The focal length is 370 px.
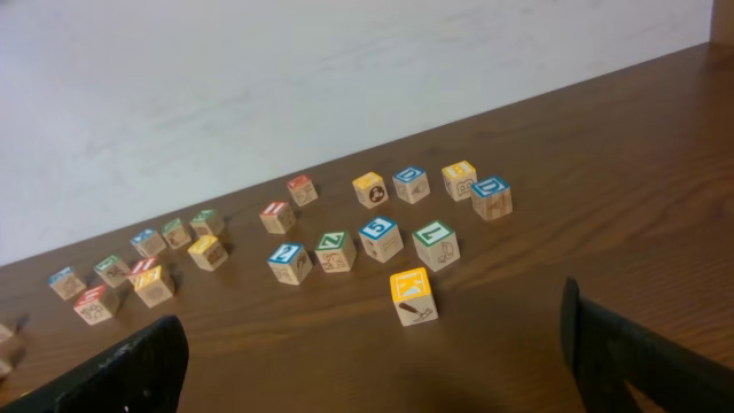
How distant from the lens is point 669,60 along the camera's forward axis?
55.8 centimetres

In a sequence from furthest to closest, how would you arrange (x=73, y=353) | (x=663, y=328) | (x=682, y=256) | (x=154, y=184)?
1. (x=154, y=184)
2. (x=73, y=353)
3. (x=682, y=256)
4. (x=663, y=328)

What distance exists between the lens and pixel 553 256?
315mm

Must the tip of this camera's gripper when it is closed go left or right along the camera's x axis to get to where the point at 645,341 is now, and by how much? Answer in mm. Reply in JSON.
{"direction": "right", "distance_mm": 53}

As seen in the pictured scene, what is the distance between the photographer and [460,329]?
28.3 centimetres

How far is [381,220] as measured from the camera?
38.0 cm

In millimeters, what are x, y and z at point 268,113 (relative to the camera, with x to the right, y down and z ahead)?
(-147, -143, 580)

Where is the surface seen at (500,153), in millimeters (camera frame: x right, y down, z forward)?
(177, -67, 480)

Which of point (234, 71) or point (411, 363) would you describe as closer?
point (411, 363)

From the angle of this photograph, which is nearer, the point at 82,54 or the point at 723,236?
the point at 723,236

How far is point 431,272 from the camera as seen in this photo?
13.49 inches

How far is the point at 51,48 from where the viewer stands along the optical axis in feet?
1.695

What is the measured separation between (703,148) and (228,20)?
583mm

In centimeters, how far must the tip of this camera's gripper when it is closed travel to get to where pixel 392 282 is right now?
21.2

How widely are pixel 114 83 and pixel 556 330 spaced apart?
637 mm

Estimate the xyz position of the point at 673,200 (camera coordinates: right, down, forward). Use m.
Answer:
(0.275, -0.004, 0.326)

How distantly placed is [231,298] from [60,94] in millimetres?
432

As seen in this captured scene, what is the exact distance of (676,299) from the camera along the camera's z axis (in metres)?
0.251

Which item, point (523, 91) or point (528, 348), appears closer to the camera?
point (528, 348)

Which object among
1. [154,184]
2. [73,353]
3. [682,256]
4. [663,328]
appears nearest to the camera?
[663,328]

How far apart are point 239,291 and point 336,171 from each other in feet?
0.829

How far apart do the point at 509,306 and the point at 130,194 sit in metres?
0.628

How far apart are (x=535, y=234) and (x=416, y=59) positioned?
1.098ft

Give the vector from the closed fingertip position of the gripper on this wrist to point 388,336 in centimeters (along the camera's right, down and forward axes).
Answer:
(2.0, 7.1, 20.3)

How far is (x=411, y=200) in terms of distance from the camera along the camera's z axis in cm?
44.3

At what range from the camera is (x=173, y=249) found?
0.535 m

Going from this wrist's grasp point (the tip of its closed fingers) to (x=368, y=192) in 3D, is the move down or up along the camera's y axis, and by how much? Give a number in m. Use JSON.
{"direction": "up", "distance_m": 0.050}
